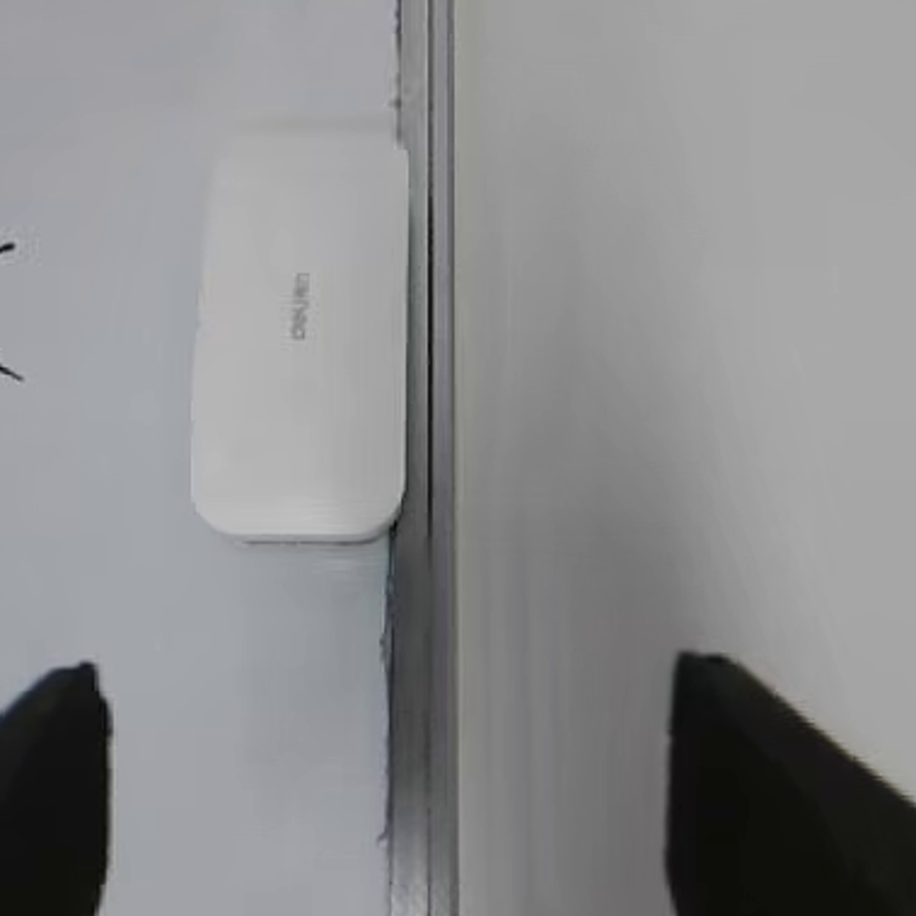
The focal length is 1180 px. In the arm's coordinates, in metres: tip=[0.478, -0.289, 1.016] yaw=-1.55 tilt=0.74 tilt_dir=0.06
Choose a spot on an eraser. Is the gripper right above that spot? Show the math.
Eraser: at (305, 346)
Where the gripper would land: (398, 820)
Offset right in the image ≈ -0.025 m
Offset up in the image ≈ 0.136 m
Image right, in the arm's axes = (cos(yaw), sin(yaw)) = (cos(-1.55), sin(-1.55)) = (0.021, -1.000)
Image up, in the arm's axes = (-sin(yaw), cos(yaw)) = (1.000, 0.021)
Move = offset right × image right + offset up × image up = -0.025 × (0.021, -1.000) + 0.136 × (1.000, 0.021) = (0.135, 0.028) m
New position = tip + move = (0.478, -0.289) + (0.135, 0.028) = (0.613, -0.261) m
Length of the move = √(0.135² + 0.028²) = 0.138 m
Lined up (within 0.02 m)? 0.138 ≥ 0.02, so no
